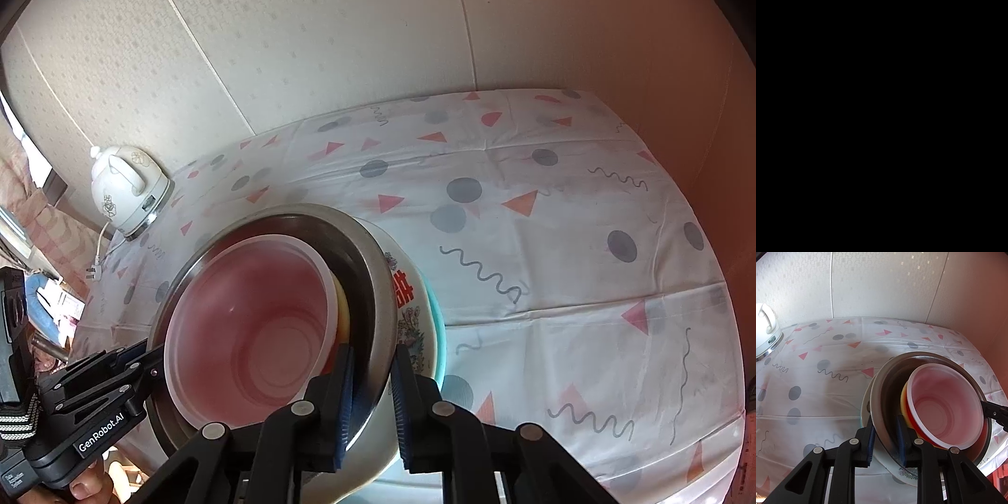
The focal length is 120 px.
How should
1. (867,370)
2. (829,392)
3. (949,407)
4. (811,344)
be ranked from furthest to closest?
1. (811,344)
2. (867,370)
3. (829,392)
4. (949,407)

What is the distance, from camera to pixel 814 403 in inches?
6.95

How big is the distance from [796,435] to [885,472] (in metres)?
0.148

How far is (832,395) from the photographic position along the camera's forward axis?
7.53 inches

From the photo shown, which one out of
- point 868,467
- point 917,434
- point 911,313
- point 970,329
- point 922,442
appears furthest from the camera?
point 970,329

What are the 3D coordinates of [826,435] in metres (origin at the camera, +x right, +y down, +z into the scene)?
(-0.083, 0.084, 0.148)

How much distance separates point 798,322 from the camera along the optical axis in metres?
0.342

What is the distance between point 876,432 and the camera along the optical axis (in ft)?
0.312

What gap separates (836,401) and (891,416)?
0.353 feet

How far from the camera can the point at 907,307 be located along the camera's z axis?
0.413 m

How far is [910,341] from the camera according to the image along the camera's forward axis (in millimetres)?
323

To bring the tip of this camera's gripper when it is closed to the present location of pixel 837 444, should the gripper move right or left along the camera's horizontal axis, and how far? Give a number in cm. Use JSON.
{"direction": "left", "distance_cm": 6.8}

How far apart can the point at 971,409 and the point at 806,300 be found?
530 millimetres

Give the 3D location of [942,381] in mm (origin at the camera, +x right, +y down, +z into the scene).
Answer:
(87, 3, 157)

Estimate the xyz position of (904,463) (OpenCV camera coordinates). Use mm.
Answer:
(14, 55, 61)

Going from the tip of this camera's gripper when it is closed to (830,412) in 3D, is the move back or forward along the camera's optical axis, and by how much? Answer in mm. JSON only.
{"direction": "forward", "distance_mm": 46}

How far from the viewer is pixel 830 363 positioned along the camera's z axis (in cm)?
23.5

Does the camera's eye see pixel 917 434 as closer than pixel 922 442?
No

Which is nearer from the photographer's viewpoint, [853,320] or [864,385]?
[864,385]

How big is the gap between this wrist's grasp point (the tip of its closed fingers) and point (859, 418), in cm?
6.2

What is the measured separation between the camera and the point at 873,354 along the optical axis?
0.870 ft

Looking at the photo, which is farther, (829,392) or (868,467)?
(829,392)

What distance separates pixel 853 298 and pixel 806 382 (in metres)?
0.326

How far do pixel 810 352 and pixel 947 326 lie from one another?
0.603m

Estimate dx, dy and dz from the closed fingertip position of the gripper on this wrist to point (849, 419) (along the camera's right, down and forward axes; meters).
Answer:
(-0.054, 0.018, 0.043)

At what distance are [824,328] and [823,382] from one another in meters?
0.217

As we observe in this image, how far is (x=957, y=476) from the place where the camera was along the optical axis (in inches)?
1.48
